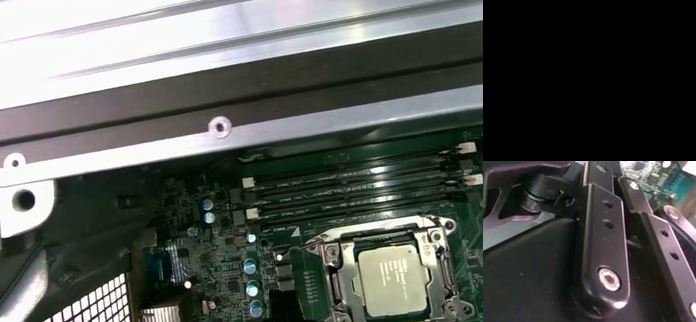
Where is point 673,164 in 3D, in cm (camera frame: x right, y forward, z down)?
(6.0, 21.2, -5.6)

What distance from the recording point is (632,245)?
0.298 feet

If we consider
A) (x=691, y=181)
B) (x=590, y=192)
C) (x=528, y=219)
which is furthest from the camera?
(x=691, y=181)

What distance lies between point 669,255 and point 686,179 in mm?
145

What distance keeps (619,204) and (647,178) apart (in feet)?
0.439

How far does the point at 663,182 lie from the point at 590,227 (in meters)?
0.162

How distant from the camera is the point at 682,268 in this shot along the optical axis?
0.270ft

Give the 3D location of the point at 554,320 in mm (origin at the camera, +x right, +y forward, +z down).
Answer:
(-7, 57, 16)

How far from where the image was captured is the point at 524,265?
6.4 centimetres

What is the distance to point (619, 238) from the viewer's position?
80 millimetres

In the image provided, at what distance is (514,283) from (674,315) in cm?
3.9

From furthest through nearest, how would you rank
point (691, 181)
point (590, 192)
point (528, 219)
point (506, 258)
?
point (691, 181), point (528, 219), point (590, 192), point (506, 258)

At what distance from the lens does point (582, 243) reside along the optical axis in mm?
72

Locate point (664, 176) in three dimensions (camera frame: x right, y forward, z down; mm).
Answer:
(56, 219, -49)

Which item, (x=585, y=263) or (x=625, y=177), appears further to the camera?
(x=625, y=177)

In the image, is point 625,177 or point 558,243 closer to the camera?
point 558,243

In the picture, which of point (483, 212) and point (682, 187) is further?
point (682, 187)

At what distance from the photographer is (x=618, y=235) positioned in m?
0.081

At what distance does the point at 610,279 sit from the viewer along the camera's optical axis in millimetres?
66

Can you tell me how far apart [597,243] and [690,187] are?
0.533ft

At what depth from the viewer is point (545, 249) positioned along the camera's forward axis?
0.231 feet

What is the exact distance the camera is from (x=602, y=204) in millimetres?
89
